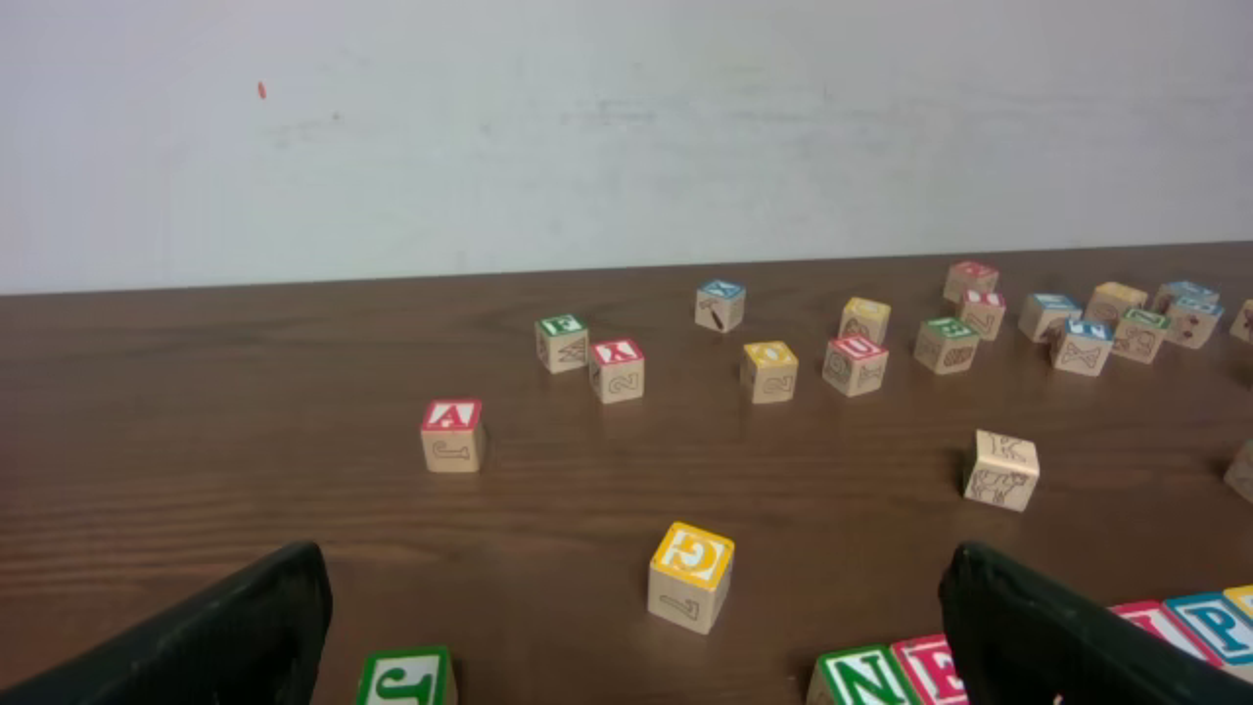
Question: If the fingers spread to 5.6 cm, is the pale block at pixel [854, 365] narrow enough for them?
[A] No
[B] Yes
Answer: B

Question: Should the pale block at pixel [854, 365] go down or up in the frame in order to reach the cube at pixel [1003, 476]?
[A] down
[B] up
Answer: A

